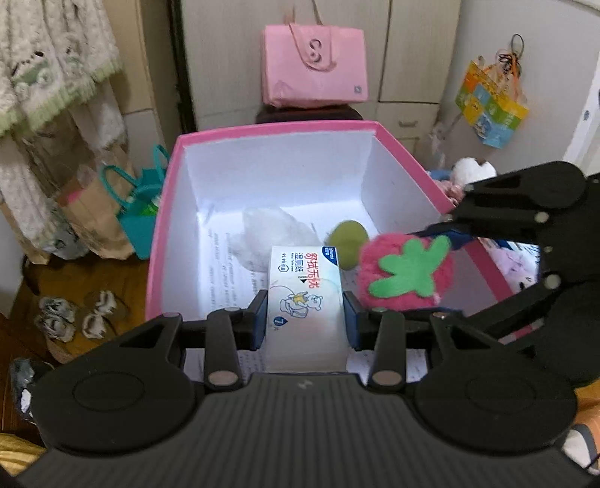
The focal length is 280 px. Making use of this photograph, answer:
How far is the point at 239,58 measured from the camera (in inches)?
30.03

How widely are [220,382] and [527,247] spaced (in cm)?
39.1

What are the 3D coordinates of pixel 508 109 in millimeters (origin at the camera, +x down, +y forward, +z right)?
(-386, 646, 651)

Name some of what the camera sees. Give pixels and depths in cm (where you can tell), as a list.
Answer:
- printed paper sheet [225, 270]: 26.8 cm
- pink paper bag [313, 66]: 74.2 cm
- white wet-wipe pack [305, 297]: 15.0 cm
- teal bag [141, 210]

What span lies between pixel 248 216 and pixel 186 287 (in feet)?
0.28

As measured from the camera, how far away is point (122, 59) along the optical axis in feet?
2.31

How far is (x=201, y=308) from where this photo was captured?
0.761ft

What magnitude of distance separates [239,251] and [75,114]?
0.91 metres

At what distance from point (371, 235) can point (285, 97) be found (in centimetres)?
62.0

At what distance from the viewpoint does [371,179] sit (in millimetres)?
310

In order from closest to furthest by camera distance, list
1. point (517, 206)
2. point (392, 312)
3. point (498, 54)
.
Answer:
point (392, 312)
point (517, 206)
point (498, 54)

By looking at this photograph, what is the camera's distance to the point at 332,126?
0.881ft

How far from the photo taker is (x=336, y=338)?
0.14 m

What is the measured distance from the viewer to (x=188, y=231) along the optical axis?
0.24 m

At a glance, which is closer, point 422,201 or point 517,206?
point 517,206

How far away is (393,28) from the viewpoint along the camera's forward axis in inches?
31.06

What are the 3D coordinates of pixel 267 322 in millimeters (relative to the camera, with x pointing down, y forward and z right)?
(46, 137, -18)

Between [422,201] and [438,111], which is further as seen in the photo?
[438,111]
